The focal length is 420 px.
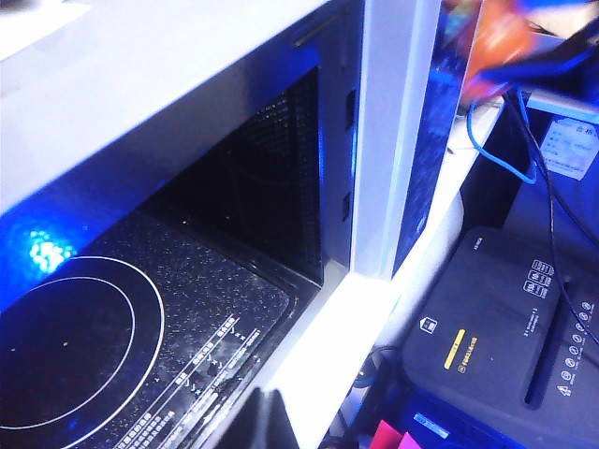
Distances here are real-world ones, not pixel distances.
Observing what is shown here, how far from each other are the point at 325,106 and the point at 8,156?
0.15 metres

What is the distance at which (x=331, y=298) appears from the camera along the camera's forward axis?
370 millimetres

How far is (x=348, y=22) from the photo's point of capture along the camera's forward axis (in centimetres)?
20.2

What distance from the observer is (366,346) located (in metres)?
0.36

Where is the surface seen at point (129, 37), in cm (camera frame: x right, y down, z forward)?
(-6.2, -6.5, 14.8)

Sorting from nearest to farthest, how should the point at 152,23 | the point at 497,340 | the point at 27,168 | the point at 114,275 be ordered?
the point at 27,168, the point at 152,23, the point at 114,275, the point at 497,340

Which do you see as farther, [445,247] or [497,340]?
[445,247]

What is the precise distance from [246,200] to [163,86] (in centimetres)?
18.7

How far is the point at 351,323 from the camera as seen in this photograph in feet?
1.18

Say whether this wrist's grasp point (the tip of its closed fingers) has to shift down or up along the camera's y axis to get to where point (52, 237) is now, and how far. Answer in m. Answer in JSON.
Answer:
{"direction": "up", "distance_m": 0.035}

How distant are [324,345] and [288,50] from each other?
0.802ft

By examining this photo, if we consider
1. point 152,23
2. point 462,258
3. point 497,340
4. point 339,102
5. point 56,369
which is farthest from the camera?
point 462,258

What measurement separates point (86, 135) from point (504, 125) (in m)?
0.64

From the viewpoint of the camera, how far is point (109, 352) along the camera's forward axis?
30.2 cm

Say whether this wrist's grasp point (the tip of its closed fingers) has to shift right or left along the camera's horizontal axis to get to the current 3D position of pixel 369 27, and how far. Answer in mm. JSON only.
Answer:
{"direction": "right", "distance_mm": 41}

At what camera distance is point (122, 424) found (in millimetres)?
270

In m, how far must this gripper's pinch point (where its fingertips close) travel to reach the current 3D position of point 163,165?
0.08

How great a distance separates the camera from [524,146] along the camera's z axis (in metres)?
0.64

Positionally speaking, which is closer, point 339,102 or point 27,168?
point 27,168

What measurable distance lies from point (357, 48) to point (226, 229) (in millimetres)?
192

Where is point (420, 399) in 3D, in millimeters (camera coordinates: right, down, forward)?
(158, 244, 597)

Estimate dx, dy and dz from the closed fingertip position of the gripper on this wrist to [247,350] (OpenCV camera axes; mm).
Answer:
(-33, 51, 206)

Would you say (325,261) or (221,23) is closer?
(221,23)

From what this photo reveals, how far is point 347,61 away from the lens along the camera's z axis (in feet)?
0.72

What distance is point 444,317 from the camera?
644 mm

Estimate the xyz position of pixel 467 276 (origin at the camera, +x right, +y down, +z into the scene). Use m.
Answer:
(0.260, 0.083, 0.691)

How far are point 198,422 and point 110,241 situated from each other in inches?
7.04
